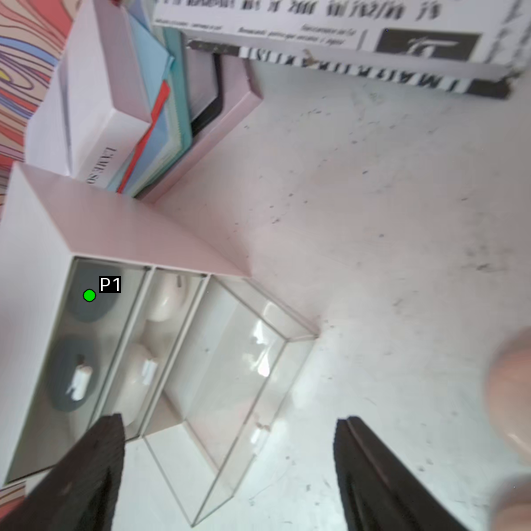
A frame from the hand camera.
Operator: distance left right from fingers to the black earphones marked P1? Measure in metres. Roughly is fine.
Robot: left 0.09 metres
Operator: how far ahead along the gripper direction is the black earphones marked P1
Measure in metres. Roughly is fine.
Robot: about 0.09 metres
